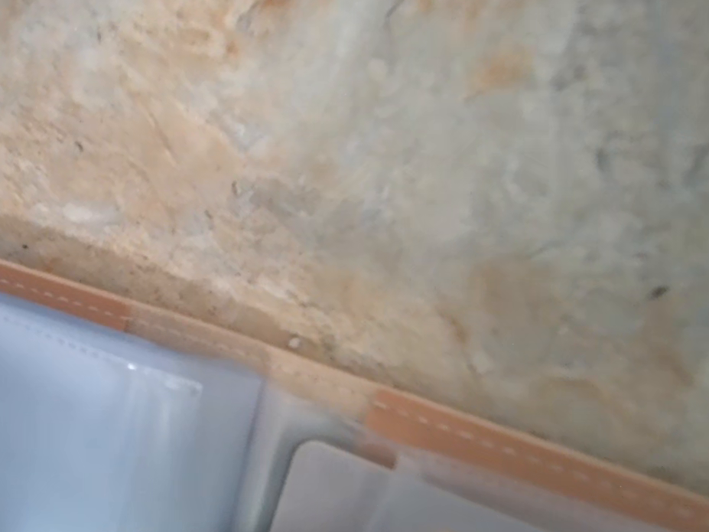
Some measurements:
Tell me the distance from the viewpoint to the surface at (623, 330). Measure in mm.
Around 91 mm.

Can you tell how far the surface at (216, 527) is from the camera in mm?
Estimated at 91 mm.

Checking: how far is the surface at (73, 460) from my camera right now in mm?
Estimated at 90 mm.

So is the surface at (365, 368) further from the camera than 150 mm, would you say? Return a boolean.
false

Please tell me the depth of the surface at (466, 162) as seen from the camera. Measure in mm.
Maybe 90 mm.

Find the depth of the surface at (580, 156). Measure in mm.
90 mm.

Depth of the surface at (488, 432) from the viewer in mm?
It's roughly 90 mm from the lens.

